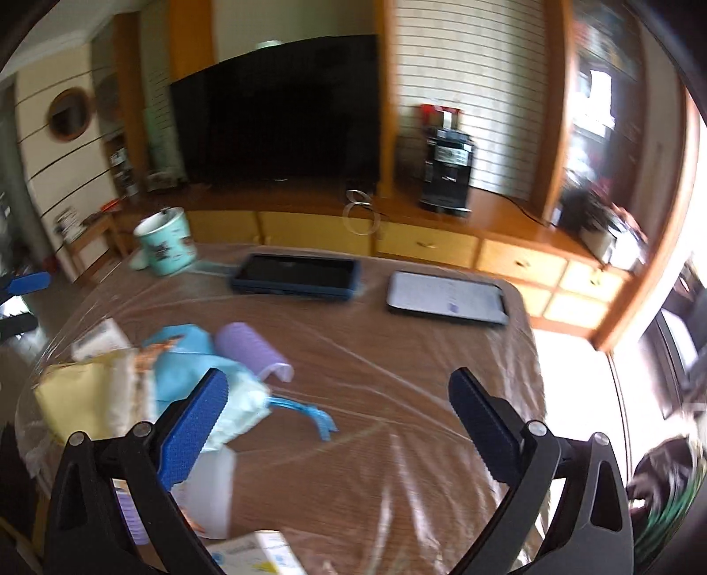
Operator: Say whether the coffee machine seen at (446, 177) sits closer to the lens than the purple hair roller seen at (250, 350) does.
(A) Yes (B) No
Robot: B
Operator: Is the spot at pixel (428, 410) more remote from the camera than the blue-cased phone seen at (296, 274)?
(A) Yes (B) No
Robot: B
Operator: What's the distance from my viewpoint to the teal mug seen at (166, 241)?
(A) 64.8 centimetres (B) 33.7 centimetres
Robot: B
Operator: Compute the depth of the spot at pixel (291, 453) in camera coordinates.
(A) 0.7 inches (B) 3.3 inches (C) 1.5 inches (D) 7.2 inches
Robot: D
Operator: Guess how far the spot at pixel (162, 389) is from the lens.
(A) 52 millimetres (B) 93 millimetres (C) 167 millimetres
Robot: C
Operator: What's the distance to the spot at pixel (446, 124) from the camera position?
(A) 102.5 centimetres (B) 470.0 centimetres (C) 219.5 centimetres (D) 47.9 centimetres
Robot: A
